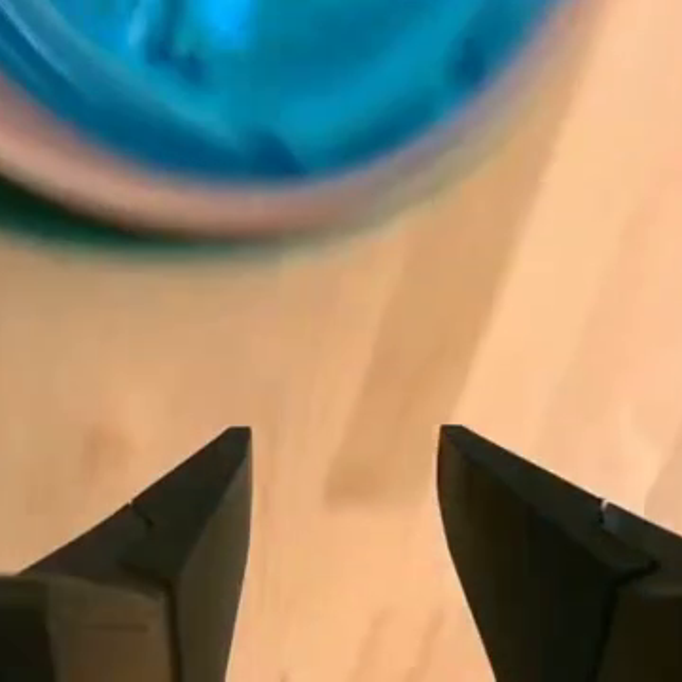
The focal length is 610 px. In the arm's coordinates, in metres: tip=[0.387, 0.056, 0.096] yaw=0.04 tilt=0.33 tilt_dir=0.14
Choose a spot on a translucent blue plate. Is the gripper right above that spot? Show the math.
Translucent blue plate: pixel (169, 59)
Where the gripper would land: (221, 312)
Error right in the picture ≈ -0.014 m
Error up in the picture ≈ 0.072 m
Picture right, in the arm's axes = (cos(yaw), sin(yaw)) = (cos(0.04), sin(0.04)) = (0.999, 0.040)
Picture up, in the arm's axes = (-sin(yaw), cos(yaw)) = (-0.040, 0.999)
Move = error right * picture right + error up * picture up = -0.014 * (0.999, 0.040) + 0.072 * (-0.040, 0.999) = (-0.017, 0.071) m
New position = tip + move = (0.387, 0.056) + (-0.017, 0.071) = (0.370, 0.127) m
Distance to move = sqrt((-0.017)^2 + 0.071^2) = 0.073 m
Lined up (within 0.02 m)? 0.073 >= 0.02, so no
